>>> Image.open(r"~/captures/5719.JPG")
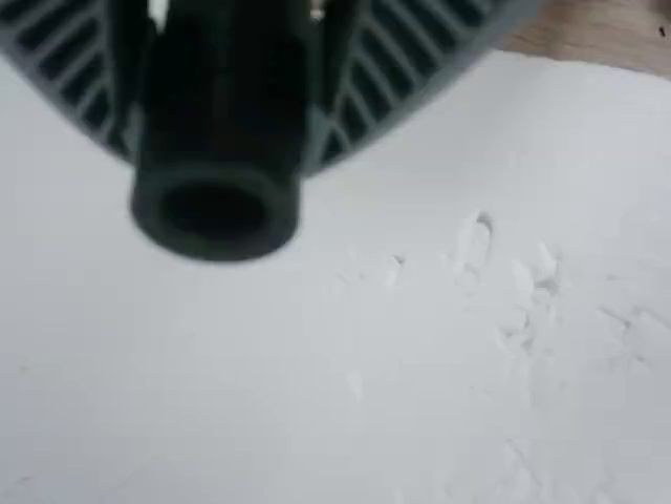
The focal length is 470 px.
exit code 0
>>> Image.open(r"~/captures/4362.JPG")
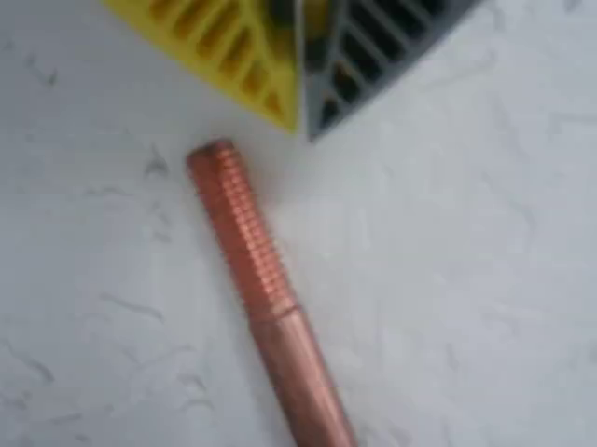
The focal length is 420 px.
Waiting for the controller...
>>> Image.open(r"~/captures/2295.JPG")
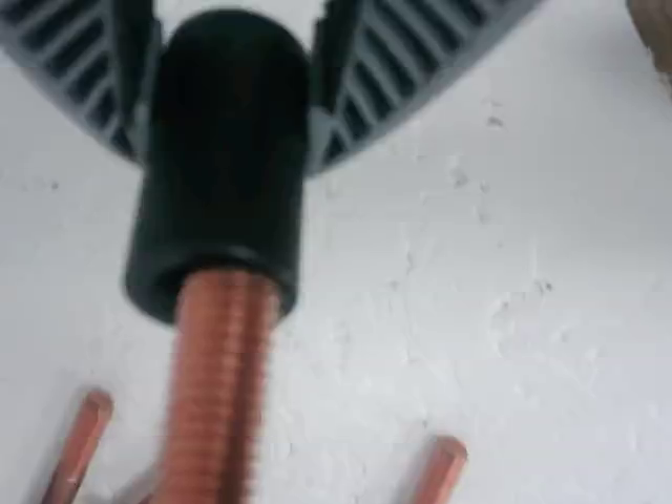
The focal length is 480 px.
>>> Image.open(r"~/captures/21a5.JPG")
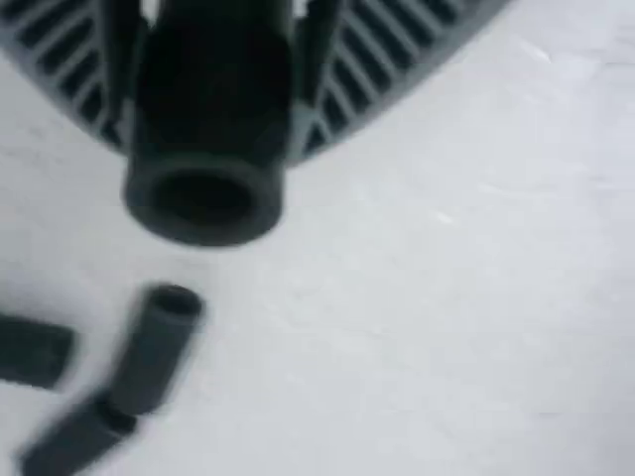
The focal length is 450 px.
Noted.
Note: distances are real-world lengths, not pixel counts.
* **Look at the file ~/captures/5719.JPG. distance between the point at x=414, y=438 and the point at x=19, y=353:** 0.189m
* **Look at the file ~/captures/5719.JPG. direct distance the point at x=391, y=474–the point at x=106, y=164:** 0.201m
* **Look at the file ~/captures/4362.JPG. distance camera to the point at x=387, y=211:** 0.138m
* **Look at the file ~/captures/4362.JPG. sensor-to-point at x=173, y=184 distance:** 0.138m
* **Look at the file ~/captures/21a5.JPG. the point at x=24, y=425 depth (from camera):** 0.209m
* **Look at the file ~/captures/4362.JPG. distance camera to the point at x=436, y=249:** 0.138m
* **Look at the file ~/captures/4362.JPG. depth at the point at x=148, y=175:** 0.138m
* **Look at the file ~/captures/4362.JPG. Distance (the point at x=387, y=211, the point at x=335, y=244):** 0.020m
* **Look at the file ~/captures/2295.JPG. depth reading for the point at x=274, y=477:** 0.211m
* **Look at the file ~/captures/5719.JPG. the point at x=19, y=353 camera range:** 0.212m
